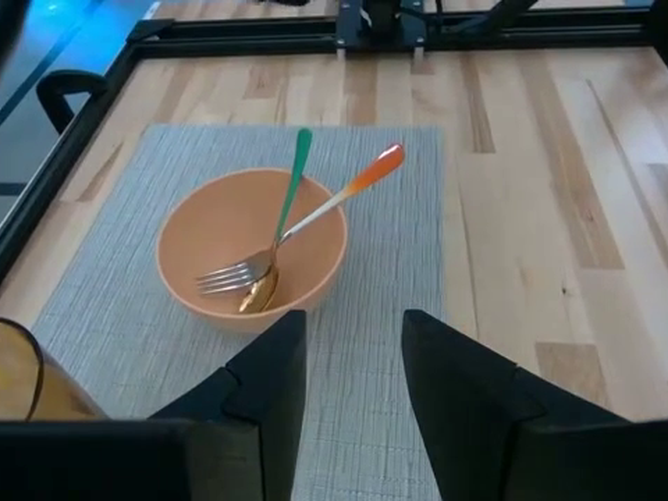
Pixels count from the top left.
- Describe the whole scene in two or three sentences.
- A peach-coloured bowl holding a fork and a gold spoon sits on a grey-blue placemat on a light wooden tabletop. Two dark gripper fingers reach in from the bottom of the view, and part of an amber-coloured, cup-like object shows at the lower left. A black frame runs along the far and left edges of the table.
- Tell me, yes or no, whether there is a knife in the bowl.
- No, there isn't.
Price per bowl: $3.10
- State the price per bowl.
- $3.10
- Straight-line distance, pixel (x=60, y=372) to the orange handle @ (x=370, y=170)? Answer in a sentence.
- The direct distance between pixel (x=60, y=372) and the orange handle @ (x=370, y=170) works out to 0.241 m.
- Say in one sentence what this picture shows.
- The picture shows a robot gripper's view of a bowl with two utensils in it, resting on a placemat on a wooden table.
